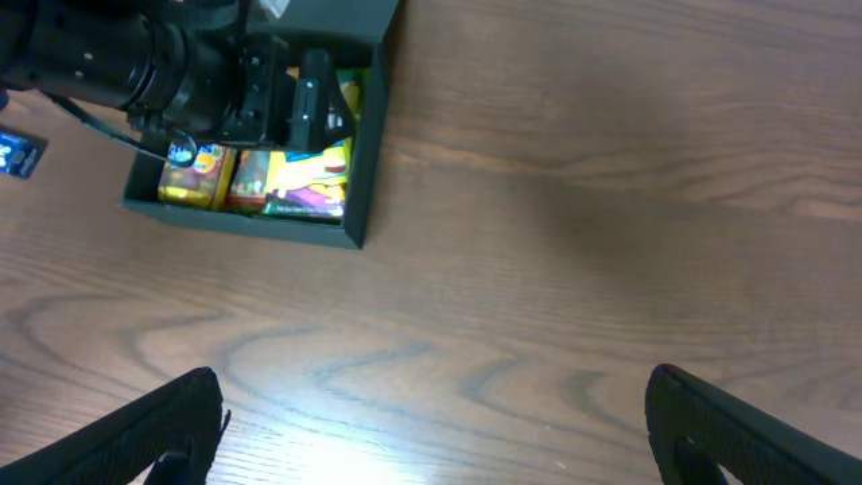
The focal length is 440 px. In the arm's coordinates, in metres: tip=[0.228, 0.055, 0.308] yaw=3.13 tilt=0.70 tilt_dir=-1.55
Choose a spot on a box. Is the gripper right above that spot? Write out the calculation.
Box: pixel (348, 31)
Going straight down, the gripper lands at: (438, 373)
Error right in the picture ≈ -0.083 m
Error up in the picture ≈ 0.303 m
Picture right, in the arm's axes = (cos(yaw), sin(yaw)) = (cos(3.13), sin(3.13)) = (-1.000, 0.012)
Picture up, in the arm's axes = (-sin(yaw), cos(yaw)) = (-0.012, -1.000)
Move = error right × picture right + error up × picture up = -0.083 × (-1.000, 0.012) + 0.303 × (-0.012, -1.000) = (0.079, -0.304) m
New position = tip + move = (0.228, 0.055) + (0.079, -0.304) = (0.307, -0.249) m
Distance to move = √(0.079² + (-0.304)²) = 0.314 m
Lined up (within 0.02 m)? 0.314 ≥ 0.02, so no
